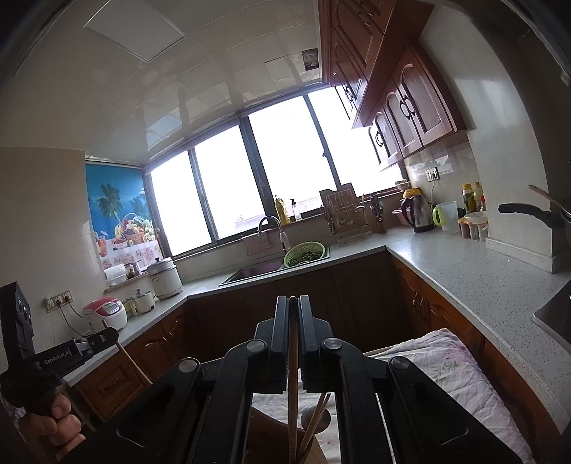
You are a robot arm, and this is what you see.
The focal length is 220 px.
Is point column 271, row 244 in excess of 10 feet from the lens?
1: No
2: Yes
1
Is point column 368, row 267 in excess of 1.9 feet from the lens?
1: Yes
2: No
1
Is point column 195, row 371 in excess of 0.13 feet from the lens?
1: No
2: Yes
2
Is point column 189, row 226 in excess of 6 feet from the lens?
1: No
2: Yes
2
Is point column 311, row 152 in excess of 3.1 feet from the lens?
1: Yes
2: No
1
Is point column 417, row 77 in excess of 0.78 feet from the lens?
1: Yes
2: No
1
